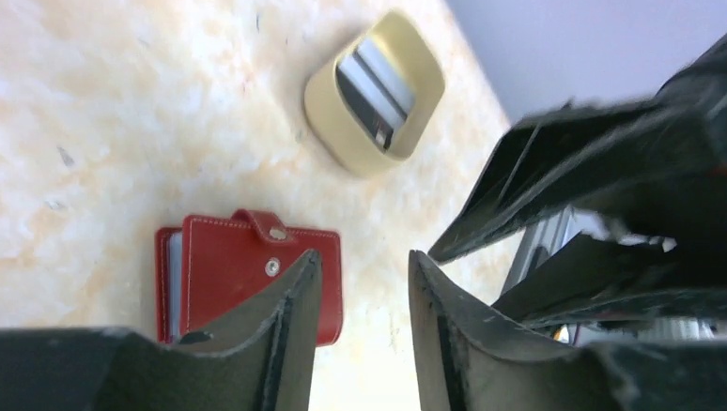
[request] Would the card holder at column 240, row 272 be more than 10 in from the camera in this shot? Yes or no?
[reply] no
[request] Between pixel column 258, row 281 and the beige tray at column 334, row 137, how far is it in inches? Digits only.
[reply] 5.5
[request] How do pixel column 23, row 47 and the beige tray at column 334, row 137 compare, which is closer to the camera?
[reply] pixel column 23, row 47
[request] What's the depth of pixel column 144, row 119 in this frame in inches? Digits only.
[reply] 9.1
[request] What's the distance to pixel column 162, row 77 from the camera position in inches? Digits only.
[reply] 9.8
